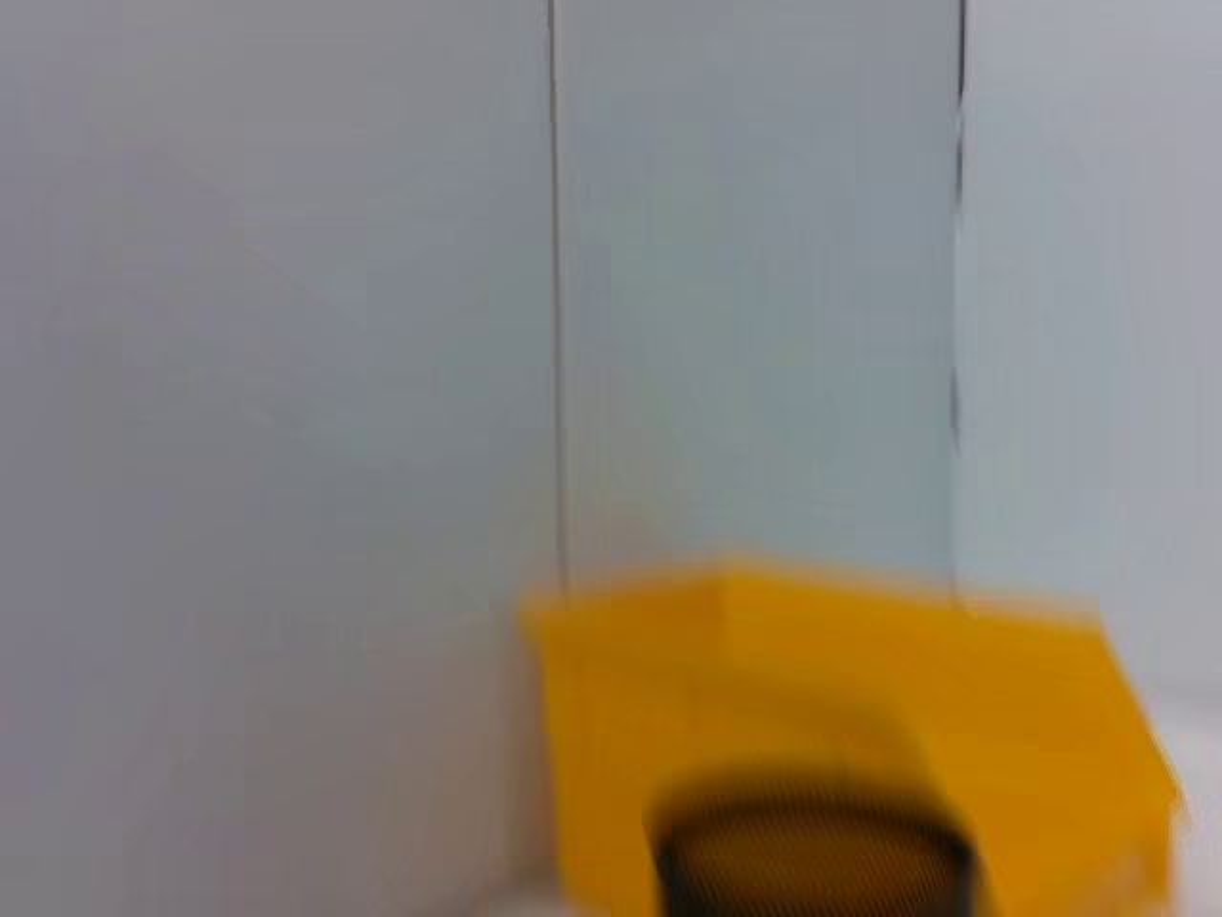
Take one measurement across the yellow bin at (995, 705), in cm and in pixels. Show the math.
True size ≈ 23.9 cm
Edges: (550, 739), (1152, 739)
Size in the image = 1152 - 550 = 602 px
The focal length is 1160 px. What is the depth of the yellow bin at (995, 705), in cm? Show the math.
Distance = focal length · true size / size in the image = 1160 · 23.9 / 602 = 46.1 cm
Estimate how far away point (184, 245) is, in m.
0.38
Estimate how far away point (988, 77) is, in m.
0.81
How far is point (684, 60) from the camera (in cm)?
58.7
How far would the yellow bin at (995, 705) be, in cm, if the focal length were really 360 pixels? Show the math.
Distance = focal length · true size / size in the image = 360 · 23.9 / 602 = 14.3 cm
